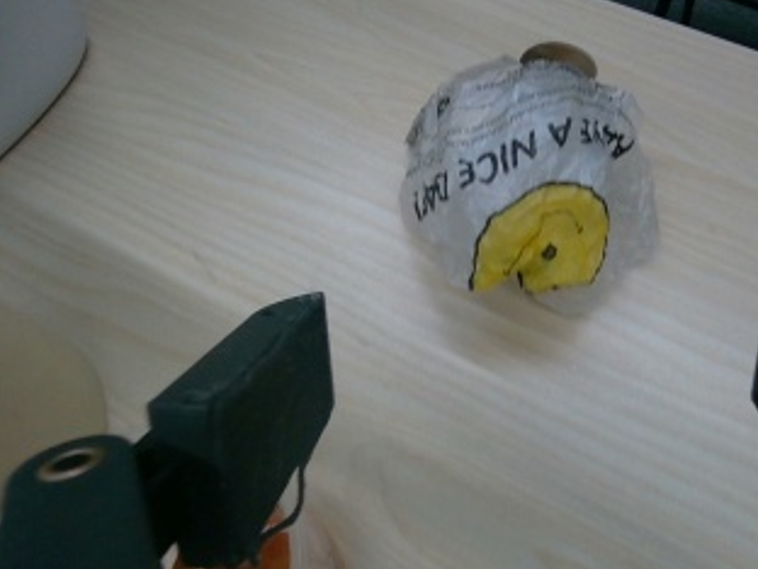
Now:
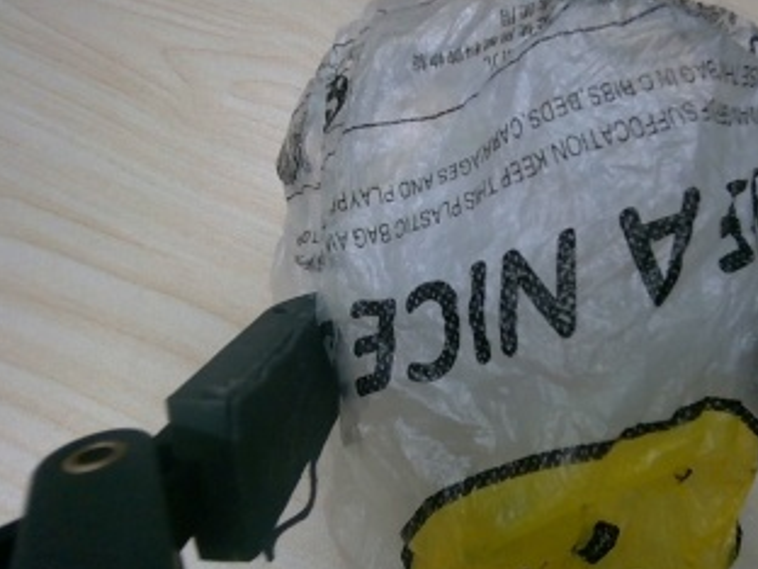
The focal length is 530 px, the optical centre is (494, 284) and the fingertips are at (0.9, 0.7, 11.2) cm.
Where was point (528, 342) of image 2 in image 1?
[521, 162]
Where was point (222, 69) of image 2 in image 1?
[381, 103]
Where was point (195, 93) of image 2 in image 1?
[368, 112]
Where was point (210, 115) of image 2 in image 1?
[376, 122]
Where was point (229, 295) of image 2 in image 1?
[384, 198]
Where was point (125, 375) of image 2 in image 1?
[338, 228]
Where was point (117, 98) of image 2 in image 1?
[331, 112]
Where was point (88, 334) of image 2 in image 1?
[321, 210]
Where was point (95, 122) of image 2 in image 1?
[321, 122]
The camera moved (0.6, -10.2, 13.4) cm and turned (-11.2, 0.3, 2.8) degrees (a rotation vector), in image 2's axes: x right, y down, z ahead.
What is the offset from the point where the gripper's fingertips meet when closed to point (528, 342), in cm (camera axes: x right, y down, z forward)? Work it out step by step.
Same point in image 1: (521, 162)
Lens distortion: small
With the camera's turn undone = (521, 162) rotated by (11.2, -0.3, -2.8) degrees = (511, 45)
Shift in y = 45 - 342 = -297 px
Pixels from centre = 45 - 284 = -239 px
Depth = (focal length * move down - pixels from centre * move ahead) / shift = (530 * (-10.2) - (-239) * 13.4) / (-297) = (-5406 - (-3202.6)) / (-297) = -2203.4 / (-297) = 7.4 cm
Right of the camera = (x - centre x) * depth / focal length = (528 - 494) * 7.4 / 530 = 0.5 cm
Down from the camera = (y - centre y) * depth / focal length = (342 - 284) * 7.4 / 530 = 0.8 cm
Offset = (right, down, depth) - fingertips = (0.5, 0.8, 7.4) - (0.9, 0.7, 11.2) = (-0.4, 0.1, -3.8) cm
Would the fingertips close on that exact spot? maybe
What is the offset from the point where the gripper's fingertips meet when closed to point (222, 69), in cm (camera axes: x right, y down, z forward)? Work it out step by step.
Same point in image 1: (381, 103)
Lens distortion: small
With the camera's turn undone = (381, 103) rotated by (11.2, -0.3, -2.8) degrees = (355, -16)
Shift in x = 355 - 222 = 133 px
Pixels from centre = 355 - 494 = -139 px
Depth = (focal length * move right - pixels from centre * move ahead) / shift = (530 * 0.6 - (-139) * 13.4) / 133 = (318 - (-1862.6)) / 133 = 2180.6 / 133 = 16.4 cm
Right of the camera = (x - centre x) * depth / focal length = (222 - 494) * 16.4 / 530 = -8.4 cm
Down from the camera = (y - centre y) * depth / focal length = (69 - 284) * 16.4 / 530 = -6.7 cm
Offset = (right, down, depth) - fingertips = (-8.4, -6.7, 16.4) - (0.9, 0.7, 11.2) = (-9.3, -7.4, 5.2) cm
Would the fingertips close on that exact spot? no
